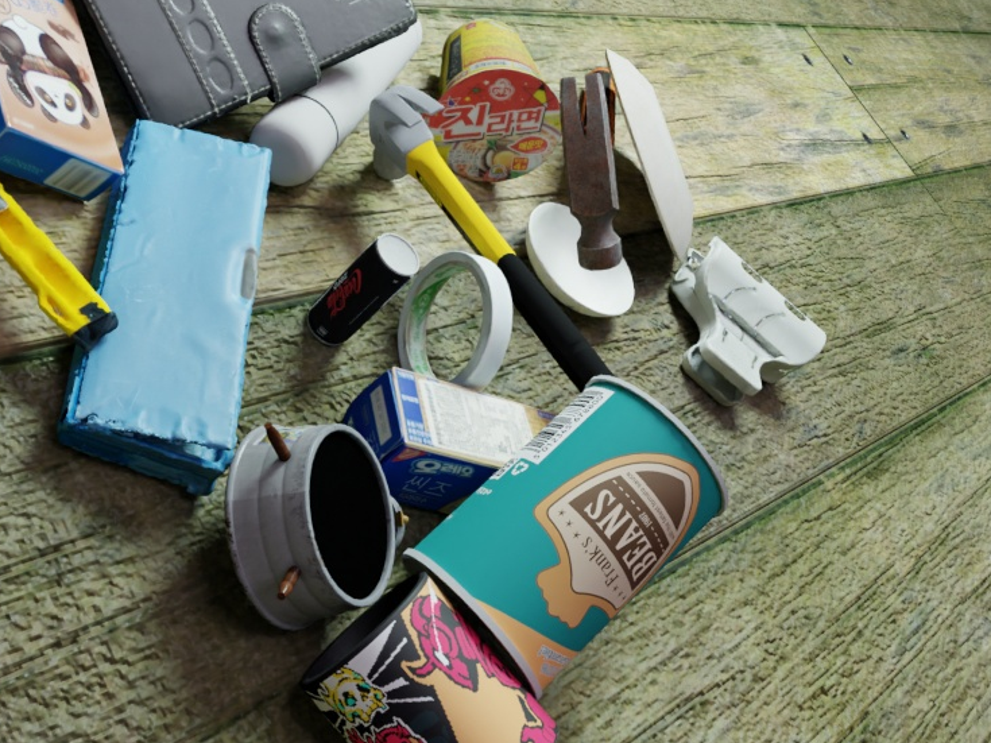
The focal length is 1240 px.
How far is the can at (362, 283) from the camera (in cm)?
74.8
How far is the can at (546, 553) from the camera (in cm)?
65.6
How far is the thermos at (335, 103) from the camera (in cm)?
88.2
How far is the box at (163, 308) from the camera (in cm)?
68.6
